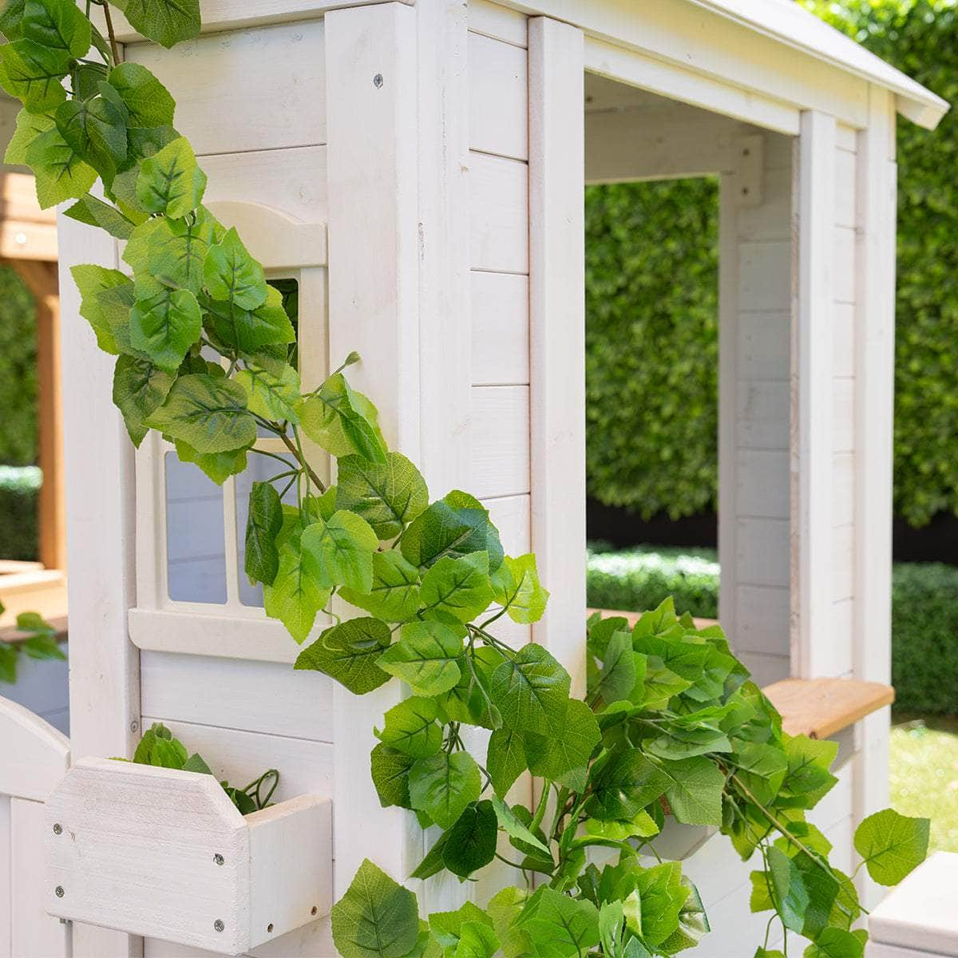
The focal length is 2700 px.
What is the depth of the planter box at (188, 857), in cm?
252.3
